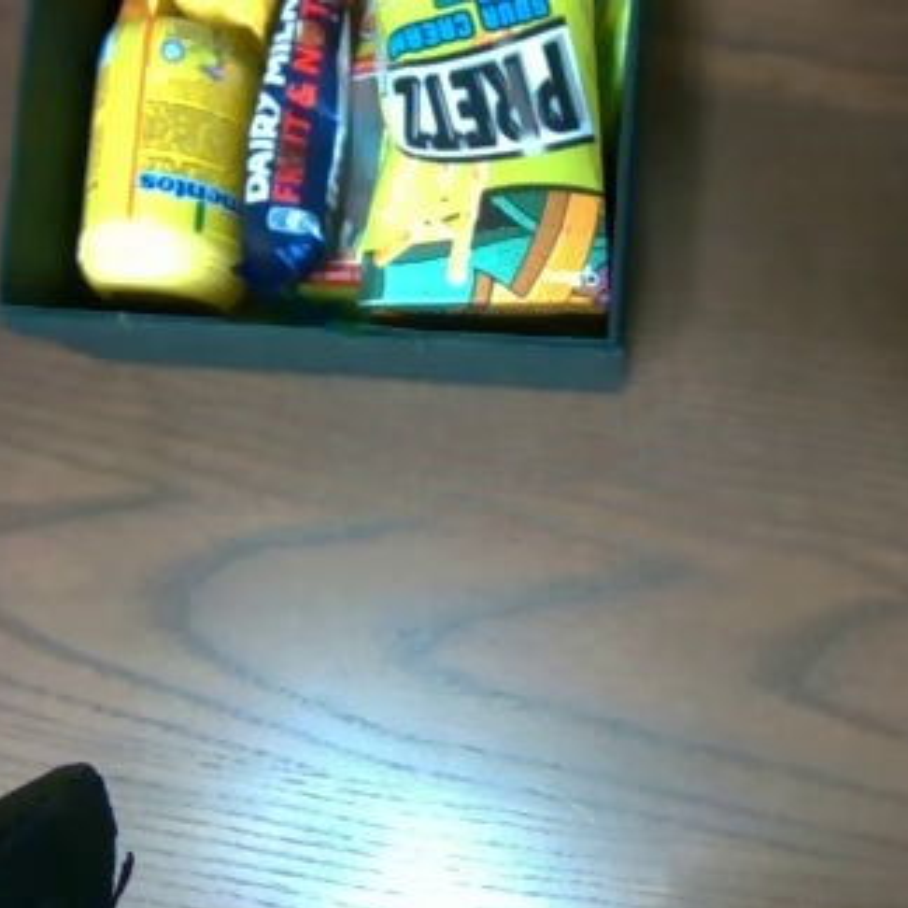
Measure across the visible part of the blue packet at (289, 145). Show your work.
Real size ≈ 3.0 cm
Edges: (251, 141), (343, 152)
Apparent size = sqrt((343 - 251)^2 + (152 - 141)^2) = 93 px
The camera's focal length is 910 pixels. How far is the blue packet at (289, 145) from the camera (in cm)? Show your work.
Distance = focal length * real size / apparent size = 910 * 3.0 / 93 = 29.4 cm
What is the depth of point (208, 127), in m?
0.303
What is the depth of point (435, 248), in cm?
28.1
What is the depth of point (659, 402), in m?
0.344
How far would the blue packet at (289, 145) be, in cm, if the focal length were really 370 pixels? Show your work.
Distance = focal length * real size / apparent size = 370 * 3.0 / 93 = 11.9 cm
